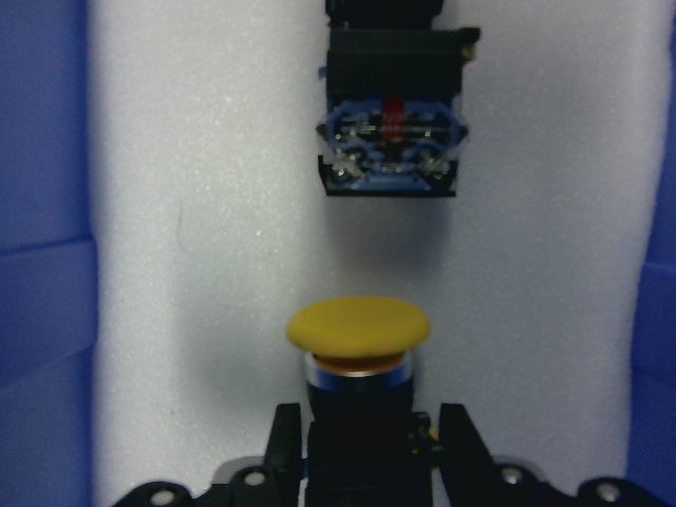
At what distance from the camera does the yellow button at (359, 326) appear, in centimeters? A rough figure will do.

Depth: 13 cm.

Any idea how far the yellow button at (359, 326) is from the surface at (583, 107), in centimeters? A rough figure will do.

I'd say 9 cm.

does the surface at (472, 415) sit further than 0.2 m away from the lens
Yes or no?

no

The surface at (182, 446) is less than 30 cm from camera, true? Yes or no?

yes

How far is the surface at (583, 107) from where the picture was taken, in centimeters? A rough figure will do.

Close to 15 cm.

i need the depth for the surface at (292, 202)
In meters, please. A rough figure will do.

0.15 m.

